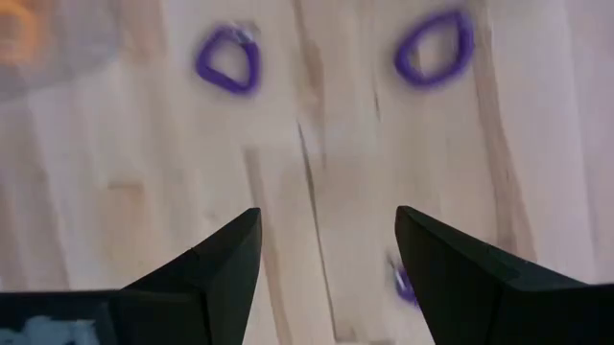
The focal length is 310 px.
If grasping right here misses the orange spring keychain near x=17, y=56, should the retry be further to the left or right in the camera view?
left
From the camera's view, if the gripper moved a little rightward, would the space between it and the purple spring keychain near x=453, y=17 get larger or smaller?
smaller
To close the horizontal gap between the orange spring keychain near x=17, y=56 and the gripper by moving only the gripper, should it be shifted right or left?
left
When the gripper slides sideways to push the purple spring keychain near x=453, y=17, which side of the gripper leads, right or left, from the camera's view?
right
